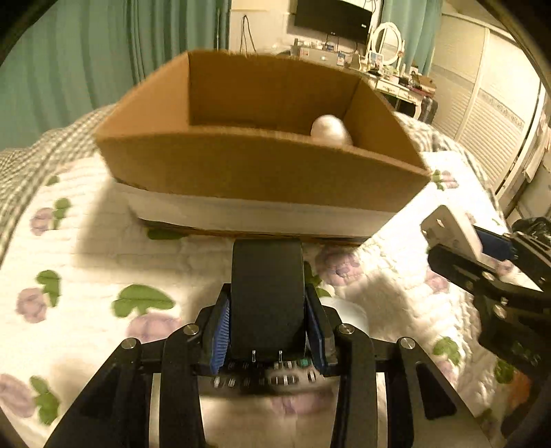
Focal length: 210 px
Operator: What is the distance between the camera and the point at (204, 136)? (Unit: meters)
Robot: Approx. 0.085 meters
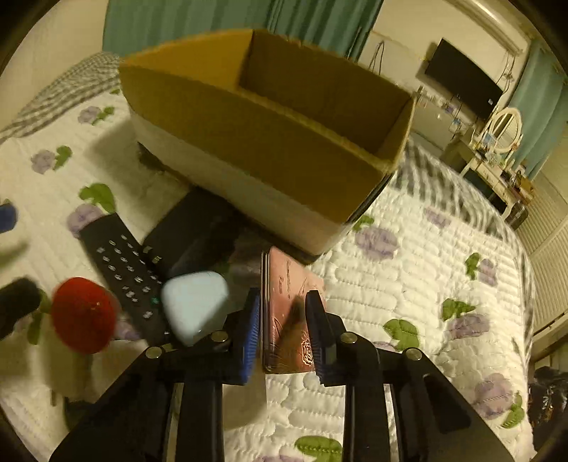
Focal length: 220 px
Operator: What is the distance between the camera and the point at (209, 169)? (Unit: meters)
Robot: Approx. 0.132 meters
